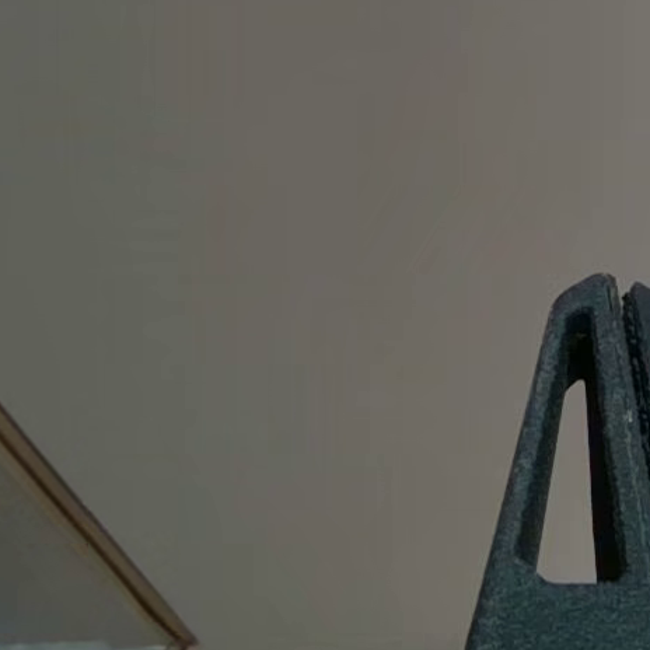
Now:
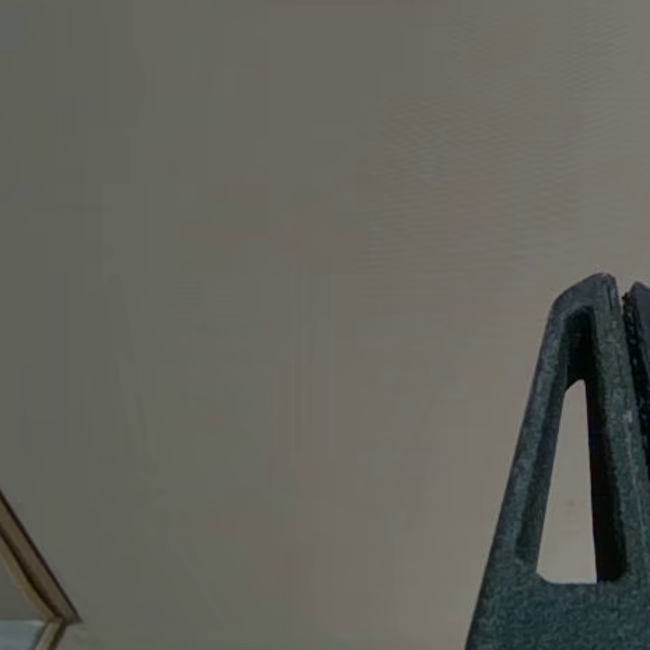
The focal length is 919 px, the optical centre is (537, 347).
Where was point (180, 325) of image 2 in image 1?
[248, 361]
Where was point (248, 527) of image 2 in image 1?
[341, 541]
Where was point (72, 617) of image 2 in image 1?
[189, 639]
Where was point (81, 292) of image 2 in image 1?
[152, 341]
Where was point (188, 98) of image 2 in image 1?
[223, 145]
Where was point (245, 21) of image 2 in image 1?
[266, 64]
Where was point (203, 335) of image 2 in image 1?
[272, 367]
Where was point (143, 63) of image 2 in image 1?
[176, 118]
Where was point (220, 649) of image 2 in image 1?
out of view
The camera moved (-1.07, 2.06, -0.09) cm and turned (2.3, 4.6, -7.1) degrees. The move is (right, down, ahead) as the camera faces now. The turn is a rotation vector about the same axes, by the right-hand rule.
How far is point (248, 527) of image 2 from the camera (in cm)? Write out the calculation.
Match in image 1: (341, 541)
Lens distortion: small
With the camera's turn undone = (341, 541) rotated by (-2.3, -4.6, 7.1) degrees = (235, 553)
Parallax in y = 553 - 527 = 26 px
Pixels from centre = 553 - 347 = 206 px
Depth = (focal length · move down - pixels from centre · move ahead) / parallax = (919 · 2.06 - 206 · (-0.09)) / 26 = (1893.14 - (-18.54)) / 26 = 1911.68 / 26 = 73.5 cm
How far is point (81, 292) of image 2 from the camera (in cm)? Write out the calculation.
Match in image 1: (152, 341)
Lens distortion: small
With the camera's turn undone = (152, 341) rotated by (-2.3, -4.6, 7.1) degrees = (64, 324)
Parallax in y = 324 - 292 = 32 px
Pixels from centre = 324 - 347 = -23 px
Depth = (focal length · move down - pixels from centre · move ahead) / parallax = (919 · 2.06 - (-23) · (-0.09)) / 32 = (1893.14 - 2.07) / 32 = 1891.07 / 32 = 59.1 cm
